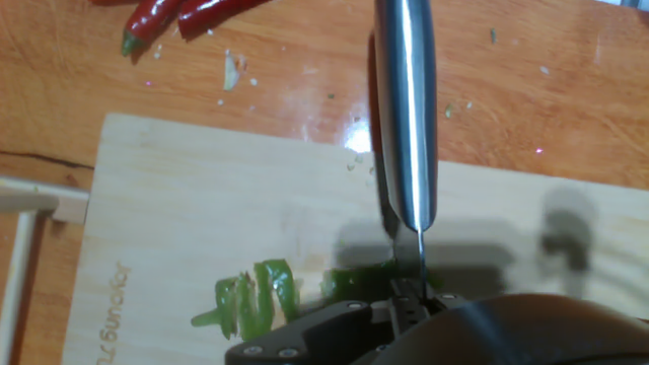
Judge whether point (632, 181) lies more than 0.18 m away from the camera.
Yes.
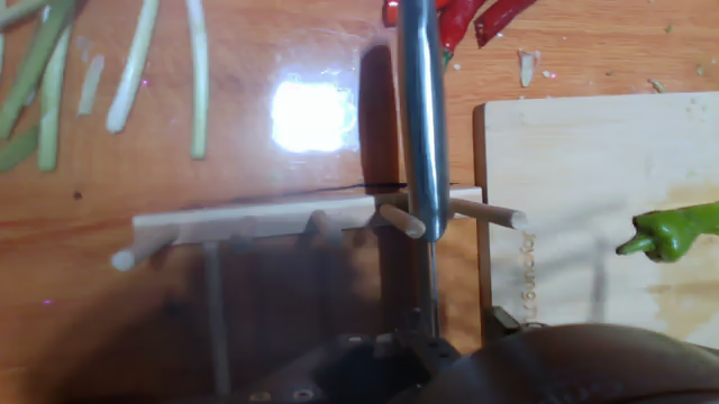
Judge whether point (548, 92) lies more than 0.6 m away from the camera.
No.
